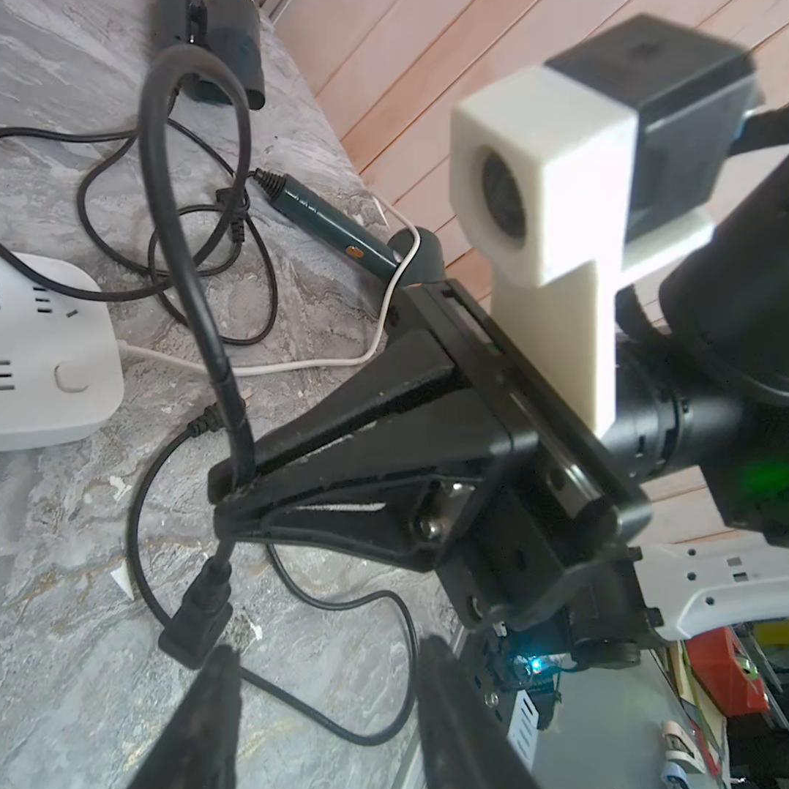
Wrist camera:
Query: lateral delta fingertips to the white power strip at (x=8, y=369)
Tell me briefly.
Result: Looks like 156 mm to the left.
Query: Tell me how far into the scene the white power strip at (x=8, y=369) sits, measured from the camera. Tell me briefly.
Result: I'd say 240 mm.
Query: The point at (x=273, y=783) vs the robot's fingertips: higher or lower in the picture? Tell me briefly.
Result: The point at (x=273, y=783) is lower in the picture.
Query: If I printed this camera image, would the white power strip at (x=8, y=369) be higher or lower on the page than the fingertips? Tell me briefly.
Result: In the camera image, the white power strip at (x=8, y=369) appears higher than the fingertips.
